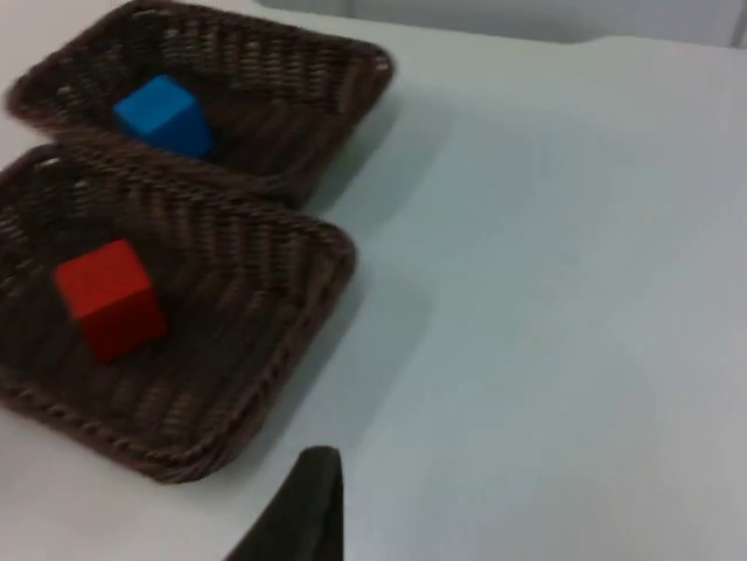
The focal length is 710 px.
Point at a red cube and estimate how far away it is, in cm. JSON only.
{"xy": [105, 283], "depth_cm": 45.6}
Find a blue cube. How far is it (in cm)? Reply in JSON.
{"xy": [161, 113], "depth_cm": 56.7}
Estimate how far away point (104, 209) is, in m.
0.556
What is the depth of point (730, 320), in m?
0.478
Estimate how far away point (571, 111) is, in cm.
64.2
